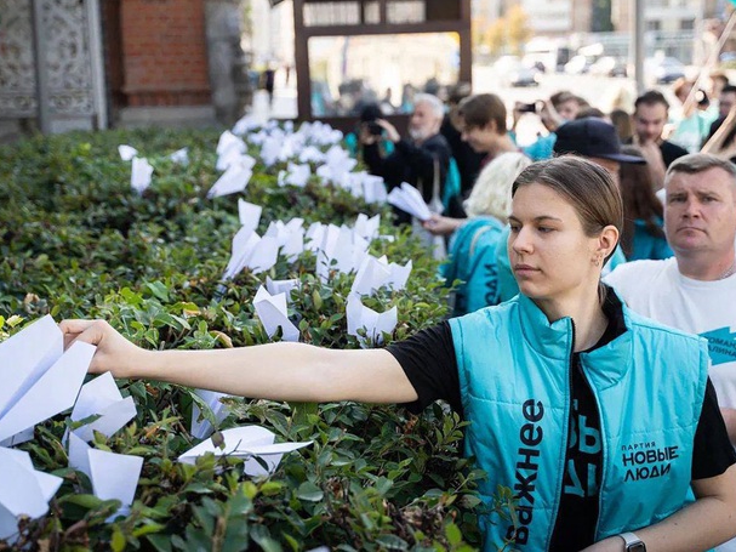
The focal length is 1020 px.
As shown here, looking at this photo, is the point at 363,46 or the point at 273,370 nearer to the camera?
the point at 273,370

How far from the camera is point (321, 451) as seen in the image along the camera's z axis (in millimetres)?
2035

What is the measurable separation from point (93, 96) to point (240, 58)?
2277mm

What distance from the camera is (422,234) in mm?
7621

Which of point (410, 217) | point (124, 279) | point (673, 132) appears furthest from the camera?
point (673, 132)

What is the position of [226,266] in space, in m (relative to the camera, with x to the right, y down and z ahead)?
(-0.50, -0.03, 3.64)

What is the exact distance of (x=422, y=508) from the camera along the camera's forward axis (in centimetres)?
193

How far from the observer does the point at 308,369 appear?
2.17 meters

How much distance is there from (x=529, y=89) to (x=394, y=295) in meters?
42.4

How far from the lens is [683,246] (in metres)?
3.35

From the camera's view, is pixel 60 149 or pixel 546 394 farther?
pixel 60 149

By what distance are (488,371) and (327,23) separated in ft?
37.5

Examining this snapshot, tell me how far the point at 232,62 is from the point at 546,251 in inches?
546

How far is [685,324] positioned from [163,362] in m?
1.89

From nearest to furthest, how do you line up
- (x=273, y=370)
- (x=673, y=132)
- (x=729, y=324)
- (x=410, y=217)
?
1. (x=273, y=370)
2. (x=729, y=324)
3. (x=410, y=217)
4. (x=673, y=132)

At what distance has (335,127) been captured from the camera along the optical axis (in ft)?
43.5

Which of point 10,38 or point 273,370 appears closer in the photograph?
point 273,370

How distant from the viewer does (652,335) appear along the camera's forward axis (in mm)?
2397

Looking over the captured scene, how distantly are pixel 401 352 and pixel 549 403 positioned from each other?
353mm

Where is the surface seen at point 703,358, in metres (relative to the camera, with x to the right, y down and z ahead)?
(0.79, 0.20, 2.40)

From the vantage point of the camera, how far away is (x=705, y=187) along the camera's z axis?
11.2 ft

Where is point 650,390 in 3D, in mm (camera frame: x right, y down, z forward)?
(650, 262, 2339)

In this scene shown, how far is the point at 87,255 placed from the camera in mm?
4235
